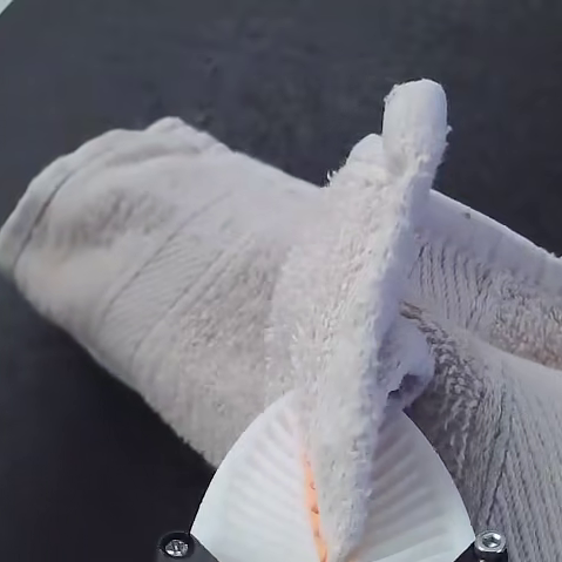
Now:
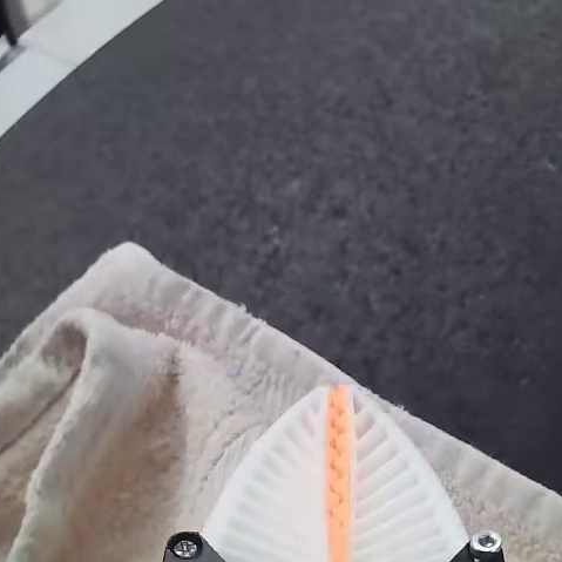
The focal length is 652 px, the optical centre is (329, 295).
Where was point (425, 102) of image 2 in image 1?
out of view
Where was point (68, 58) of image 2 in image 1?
out of view
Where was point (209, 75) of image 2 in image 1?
out of view
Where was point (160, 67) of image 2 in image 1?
out of view
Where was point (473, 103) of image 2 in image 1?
out of view
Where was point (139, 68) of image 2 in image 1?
out of view
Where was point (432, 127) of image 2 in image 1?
out of view
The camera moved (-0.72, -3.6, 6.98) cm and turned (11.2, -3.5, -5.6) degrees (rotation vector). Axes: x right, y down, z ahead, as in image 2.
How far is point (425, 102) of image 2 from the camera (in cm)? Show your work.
Same point in image 1: out of view, so can't triangulate
Estimated depth ≈ 24.9 cm
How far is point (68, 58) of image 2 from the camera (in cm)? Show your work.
Same point in image 1: out of view, so can't triangulate
Estimated depth ≈ 43.4 cm
